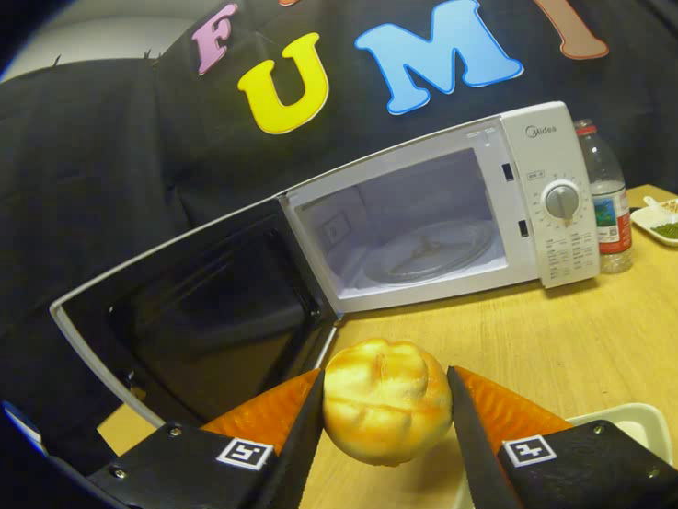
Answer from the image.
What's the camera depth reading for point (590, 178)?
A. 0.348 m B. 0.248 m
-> B. 0.248 m
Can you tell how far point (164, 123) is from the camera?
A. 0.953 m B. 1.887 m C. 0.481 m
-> A. 0.953 m
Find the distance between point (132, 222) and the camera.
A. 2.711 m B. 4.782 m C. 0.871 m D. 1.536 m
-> C. 0.871 m
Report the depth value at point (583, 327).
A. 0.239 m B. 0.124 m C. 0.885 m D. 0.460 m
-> A. 0.239 m
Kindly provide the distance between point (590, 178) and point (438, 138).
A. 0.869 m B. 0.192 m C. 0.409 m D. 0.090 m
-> B. 0.192 m
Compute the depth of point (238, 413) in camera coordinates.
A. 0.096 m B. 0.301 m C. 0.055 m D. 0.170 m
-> A. 0.096 m
